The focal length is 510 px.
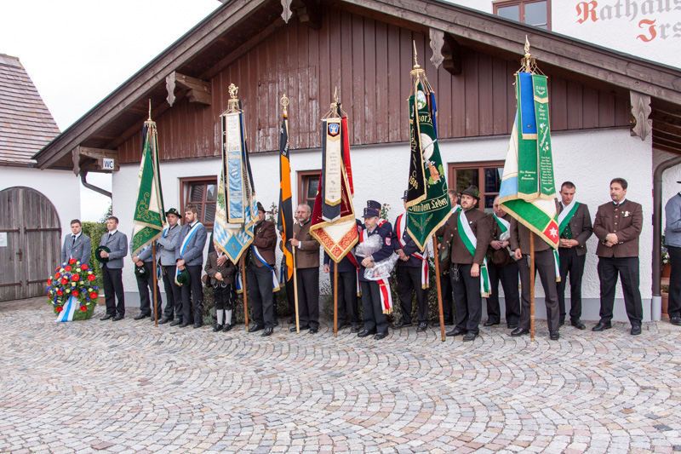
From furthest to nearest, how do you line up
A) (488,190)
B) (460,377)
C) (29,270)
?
1. (29,270)
2. (488,190)
3. (460,377)

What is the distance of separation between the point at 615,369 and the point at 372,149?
4818 mm

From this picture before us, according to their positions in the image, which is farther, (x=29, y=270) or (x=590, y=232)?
(x=29, y=270)

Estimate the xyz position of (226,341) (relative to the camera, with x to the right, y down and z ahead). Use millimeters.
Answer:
(-1560, 1554, 6965)

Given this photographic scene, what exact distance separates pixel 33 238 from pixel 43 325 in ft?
14.7

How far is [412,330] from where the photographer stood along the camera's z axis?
7000 mm

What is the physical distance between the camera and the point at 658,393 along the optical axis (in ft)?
14.2

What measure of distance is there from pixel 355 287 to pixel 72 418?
387 centimetres

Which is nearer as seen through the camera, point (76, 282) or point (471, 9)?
point (471, 9)

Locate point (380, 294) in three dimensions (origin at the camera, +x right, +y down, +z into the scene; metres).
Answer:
(0.52, 0.89, 6.75)

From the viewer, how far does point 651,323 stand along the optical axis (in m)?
6.84

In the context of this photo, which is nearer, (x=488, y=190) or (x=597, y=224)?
(x=597, y=224)

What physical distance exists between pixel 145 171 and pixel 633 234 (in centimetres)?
711

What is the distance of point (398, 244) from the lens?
695 cm

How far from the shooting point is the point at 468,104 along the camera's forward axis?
7711mm

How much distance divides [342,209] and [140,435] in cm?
385

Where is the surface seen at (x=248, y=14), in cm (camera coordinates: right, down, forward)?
(-151, -350, 844)

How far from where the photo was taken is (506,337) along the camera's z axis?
637cm

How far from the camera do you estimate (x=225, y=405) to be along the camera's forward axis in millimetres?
4527

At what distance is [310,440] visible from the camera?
12.2 ft

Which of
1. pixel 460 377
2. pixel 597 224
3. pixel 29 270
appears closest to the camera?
pixel 460 377

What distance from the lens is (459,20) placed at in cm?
692

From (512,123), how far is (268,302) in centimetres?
439
